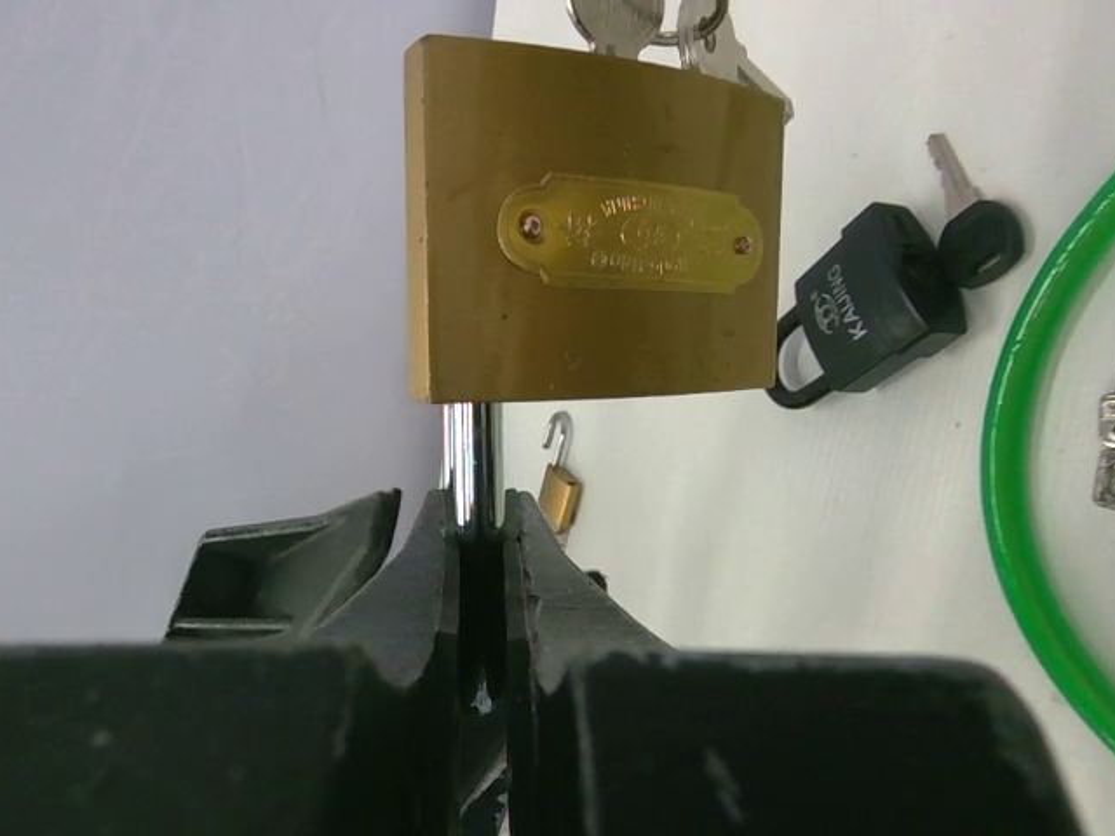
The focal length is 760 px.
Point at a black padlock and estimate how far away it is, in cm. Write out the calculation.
Location: (875, 316)
Edge pixels: (818, 260), (884, 379)
Size in the image = √((884 − 818)² + (379 − 260)²) = 136 px
Real size ≈ 5.2 cm
Distance = focal length × real size / size in the image = 760 × 5.2 / 136 = 29.1 cm
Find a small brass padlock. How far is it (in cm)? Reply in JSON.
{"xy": [558, 493], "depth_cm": 50.7}
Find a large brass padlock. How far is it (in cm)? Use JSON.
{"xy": [594, 218], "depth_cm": 11.1}
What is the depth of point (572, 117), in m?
0.11
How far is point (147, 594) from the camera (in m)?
0.70
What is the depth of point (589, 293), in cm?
11.2
